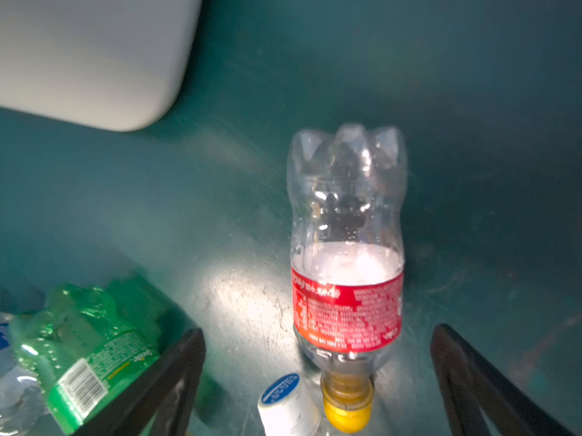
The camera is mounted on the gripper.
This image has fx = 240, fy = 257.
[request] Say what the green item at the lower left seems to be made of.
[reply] It seems to be made of translucent green plastic.
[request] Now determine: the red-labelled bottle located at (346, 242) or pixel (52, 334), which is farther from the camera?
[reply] Pixel (52, 334)
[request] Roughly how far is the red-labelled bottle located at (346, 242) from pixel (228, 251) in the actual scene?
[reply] About 11.9 centimeters
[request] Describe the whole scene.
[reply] A clear bottle with a red label and a yellow cap lies on a dark green surface between two dark gripper fingers. Green and clear bottles are partly visible at the lower left, and a white object with a blue top is at the bottom edge. Part of a smooth white object with a rounded corner shows at the upper left.
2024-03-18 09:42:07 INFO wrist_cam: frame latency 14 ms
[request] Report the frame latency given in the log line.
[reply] The frame latency is 14 ms.
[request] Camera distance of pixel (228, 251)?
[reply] About 20.4 centimeters
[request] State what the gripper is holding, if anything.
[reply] The gripper doesn't appear to be holding anything, as its fingers are open.
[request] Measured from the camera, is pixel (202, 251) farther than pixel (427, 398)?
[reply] Yes
